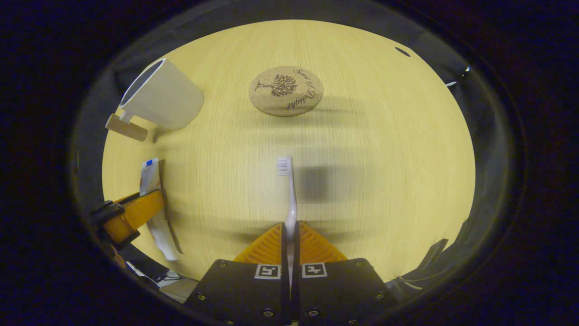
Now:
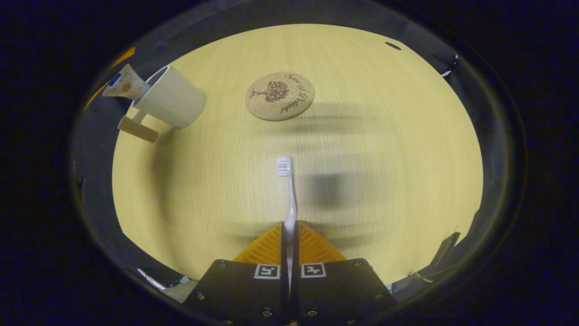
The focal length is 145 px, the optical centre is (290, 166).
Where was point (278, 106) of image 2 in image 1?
[285, 101]
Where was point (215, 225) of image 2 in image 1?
[211, 222]
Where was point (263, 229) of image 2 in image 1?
[262, 228]
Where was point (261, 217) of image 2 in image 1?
[260, 215]
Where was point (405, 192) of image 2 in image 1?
[403, 196]
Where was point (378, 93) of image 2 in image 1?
[384, 96]
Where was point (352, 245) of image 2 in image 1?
[349, 246]
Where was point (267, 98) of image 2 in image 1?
[273, 92]
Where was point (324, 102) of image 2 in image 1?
[331, 101]
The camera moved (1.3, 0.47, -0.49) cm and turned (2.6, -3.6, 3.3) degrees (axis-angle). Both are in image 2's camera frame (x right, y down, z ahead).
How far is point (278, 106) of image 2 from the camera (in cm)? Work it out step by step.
Match in image 1: (285, 101)
Lens distortion: too large to triangulate
Estimated depth ≈ 16.7 cm
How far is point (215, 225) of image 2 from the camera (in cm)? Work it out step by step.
Match in image 1: (211, 222)
Lens distortion: too large to triangulate
Estimated depth ≈ 15.7 cm
